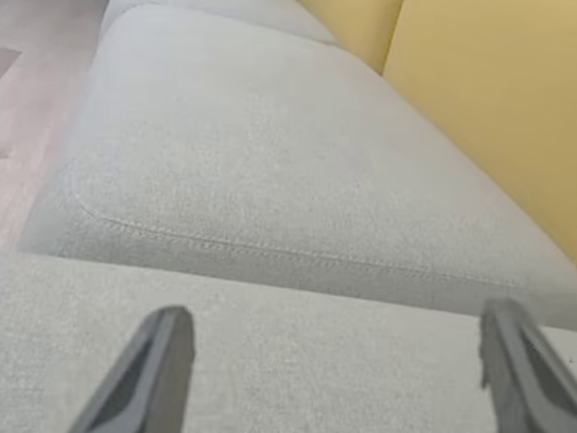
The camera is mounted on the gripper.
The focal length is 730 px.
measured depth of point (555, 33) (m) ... 0.991
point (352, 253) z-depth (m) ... 0.655
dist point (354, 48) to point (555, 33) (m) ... 0.915
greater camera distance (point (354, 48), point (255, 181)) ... point (354, 48)
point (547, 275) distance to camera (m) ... 0.725
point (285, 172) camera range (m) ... 0.730
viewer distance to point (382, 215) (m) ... 0.708
